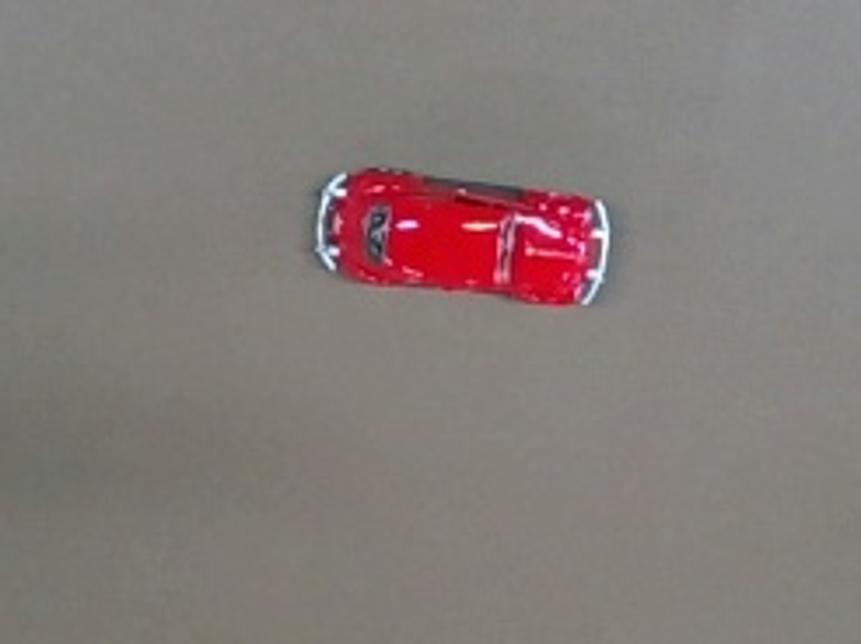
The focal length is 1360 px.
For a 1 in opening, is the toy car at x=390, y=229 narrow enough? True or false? False
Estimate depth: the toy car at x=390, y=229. 53.2 cm, roughly.
